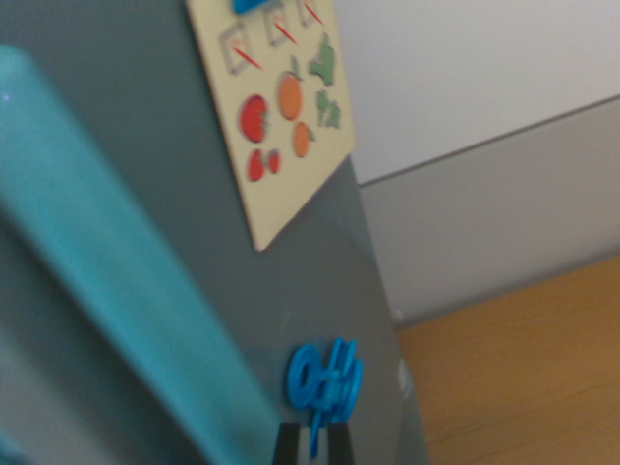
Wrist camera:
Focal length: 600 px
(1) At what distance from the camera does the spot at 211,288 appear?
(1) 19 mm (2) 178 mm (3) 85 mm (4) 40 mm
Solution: (2)
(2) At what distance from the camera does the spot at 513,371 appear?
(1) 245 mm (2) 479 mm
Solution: (2)
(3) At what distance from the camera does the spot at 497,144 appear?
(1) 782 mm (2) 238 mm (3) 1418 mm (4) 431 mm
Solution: (4)
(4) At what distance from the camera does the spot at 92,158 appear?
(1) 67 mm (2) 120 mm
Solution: (2)
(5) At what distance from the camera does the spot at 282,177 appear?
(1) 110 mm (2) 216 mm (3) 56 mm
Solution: (2)
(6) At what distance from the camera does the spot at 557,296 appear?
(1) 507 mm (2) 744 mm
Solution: (1)
